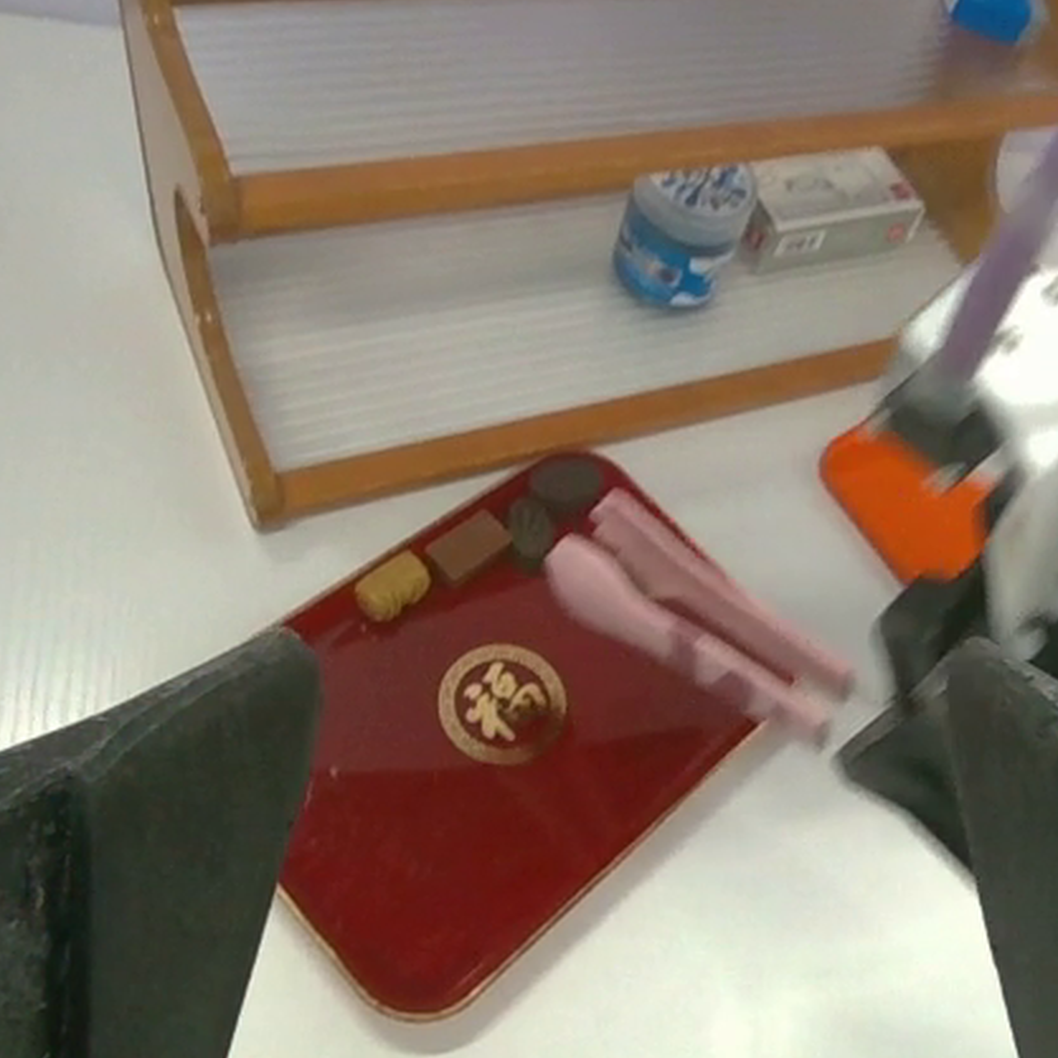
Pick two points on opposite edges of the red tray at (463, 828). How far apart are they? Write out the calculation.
Physical size ≈ 16.9 cm
Edges: (314, 604), (588, 890)
Size in the image = √((588 - 314)² + (890 - 604)²) = 396 px
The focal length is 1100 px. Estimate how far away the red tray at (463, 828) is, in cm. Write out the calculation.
Distance from the camera = focal length × physical size / size in the image = 1100 × 16.9 / 396 = 46.9 cm
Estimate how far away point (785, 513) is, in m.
0.580
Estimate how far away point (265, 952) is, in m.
0.407
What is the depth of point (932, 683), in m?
0.249
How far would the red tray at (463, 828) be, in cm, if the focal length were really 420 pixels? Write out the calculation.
Distance from the camera = focal length × physical size / size in the image = 420 × 16.9 / 396 = 17.9 cm
